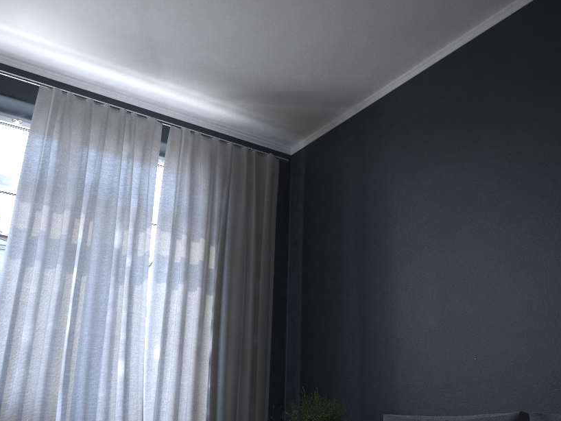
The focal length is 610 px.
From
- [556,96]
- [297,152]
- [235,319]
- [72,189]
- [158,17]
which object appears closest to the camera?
[556,96]

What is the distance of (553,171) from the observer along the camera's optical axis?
2957mm

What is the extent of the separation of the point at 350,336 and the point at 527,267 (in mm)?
1394

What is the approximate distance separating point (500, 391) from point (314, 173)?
2366 mm

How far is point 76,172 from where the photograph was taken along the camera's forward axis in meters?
3.93

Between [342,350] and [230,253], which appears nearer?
[342,350]

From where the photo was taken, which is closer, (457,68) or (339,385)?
(457,68)

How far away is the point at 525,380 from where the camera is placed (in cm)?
283

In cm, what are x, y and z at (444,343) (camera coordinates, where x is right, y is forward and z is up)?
(90, 330, -73)

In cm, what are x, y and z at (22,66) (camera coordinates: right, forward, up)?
(-171, 411, 96)

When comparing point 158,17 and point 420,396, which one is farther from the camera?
point 158,17

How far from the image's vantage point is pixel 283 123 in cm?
479

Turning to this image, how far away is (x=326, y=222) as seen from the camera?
14.8ft

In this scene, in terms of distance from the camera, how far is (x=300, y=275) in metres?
4.66

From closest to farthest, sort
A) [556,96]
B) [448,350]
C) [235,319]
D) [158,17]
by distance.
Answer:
1. [556,96]
2. [448,350]
3. [158,17]
4. [235,319]

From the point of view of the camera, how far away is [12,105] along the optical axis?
410 centimetres

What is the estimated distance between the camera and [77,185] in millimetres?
3867

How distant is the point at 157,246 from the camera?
409cm

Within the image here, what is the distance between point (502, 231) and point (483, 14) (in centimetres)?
129

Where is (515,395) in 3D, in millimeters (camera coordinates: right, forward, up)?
(1122, 2853, -886)

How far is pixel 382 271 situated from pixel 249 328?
1027mm

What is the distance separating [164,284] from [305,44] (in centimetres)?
179

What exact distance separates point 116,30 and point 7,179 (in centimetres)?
122
